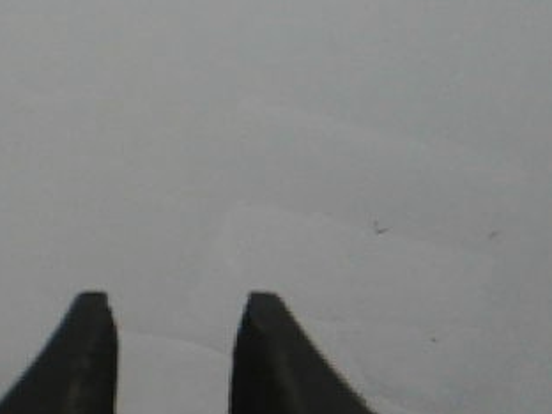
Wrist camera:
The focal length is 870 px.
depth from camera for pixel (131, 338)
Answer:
Pixel (131, 338) sits about 0.246 metres away.
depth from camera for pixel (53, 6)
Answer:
Pixel (53, 6) sits about 0.232 metres away.
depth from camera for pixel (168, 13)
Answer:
Pixel (168, 13) sits about 0.235 metres away.
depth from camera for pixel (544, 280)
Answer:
Pixel (544, 280) sits about 0.262 metres away.
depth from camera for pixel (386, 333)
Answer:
Pixel (386, 333) sits about 0.260 metres away.
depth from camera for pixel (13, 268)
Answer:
Pixel (13, 268) sits about 0.245 metres away.
